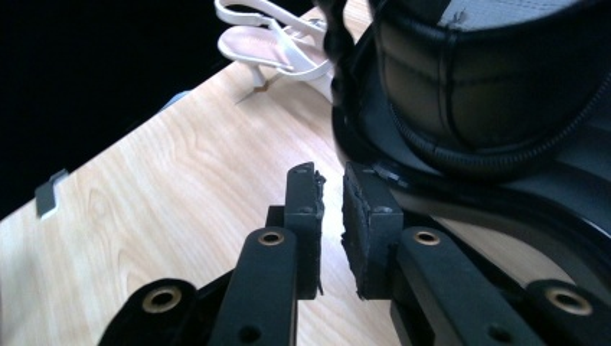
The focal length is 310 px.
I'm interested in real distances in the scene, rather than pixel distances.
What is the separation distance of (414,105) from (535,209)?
0.068m

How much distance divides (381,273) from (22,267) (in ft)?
1.275

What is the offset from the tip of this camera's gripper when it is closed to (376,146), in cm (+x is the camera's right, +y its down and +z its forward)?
(3.1, -2.1, 5.9)

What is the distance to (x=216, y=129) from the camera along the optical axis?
1.168 feet

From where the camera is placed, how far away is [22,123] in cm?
44.7

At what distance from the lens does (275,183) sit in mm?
299

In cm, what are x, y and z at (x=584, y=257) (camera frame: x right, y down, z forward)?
(10.8, 3.3, 12.0)

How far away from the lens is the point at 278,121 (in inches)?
13.45

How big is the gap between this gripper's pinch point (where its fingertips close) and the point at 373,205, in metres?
0.037

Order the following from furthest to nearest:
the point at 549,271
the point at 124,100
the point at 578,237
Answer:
the point at 124,100 → the point at 549,271 → the point at 578,237

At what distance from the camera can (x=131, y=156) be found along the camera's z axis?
362 millimetres

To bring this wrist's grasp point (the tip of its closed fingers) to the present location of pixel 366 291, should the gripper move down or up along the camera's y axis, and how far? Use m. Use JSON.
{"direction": "down", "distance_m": 0.024}

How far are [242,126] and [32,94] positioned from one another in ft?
1.152

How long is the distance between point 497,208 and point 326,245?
14.5 cm

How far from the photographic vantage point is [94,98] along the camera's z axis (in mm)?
500

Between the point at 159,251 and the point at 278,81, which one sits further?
the point at 278,81

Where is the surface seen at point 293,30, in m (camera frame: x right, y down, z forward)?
(-0.012, -0.143, 0.315)

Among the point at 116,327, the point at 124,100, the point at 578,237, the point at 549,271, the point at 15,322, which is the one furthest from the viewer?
the point at 124,100

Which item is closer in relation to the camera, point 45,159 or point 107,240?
point 107,240

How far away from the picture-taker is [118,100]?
524 mm

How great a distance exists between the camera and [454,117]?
0.110 meters

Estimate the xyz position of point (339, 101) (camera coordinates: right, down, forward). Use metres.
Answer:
(0.020, -0.042, 0.183)

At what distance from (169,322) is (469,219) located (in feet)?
0.447

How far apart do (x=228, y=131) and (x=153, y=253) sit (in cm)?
14.5

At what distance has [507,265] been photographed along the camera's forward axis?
0.717ft

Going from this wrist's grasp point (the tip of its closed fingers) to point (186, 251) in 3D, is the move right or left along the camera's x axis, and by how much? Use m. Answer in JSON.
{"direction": "left", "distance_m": 0.115}

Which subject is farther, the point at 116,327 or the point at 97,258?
the point at 97,258
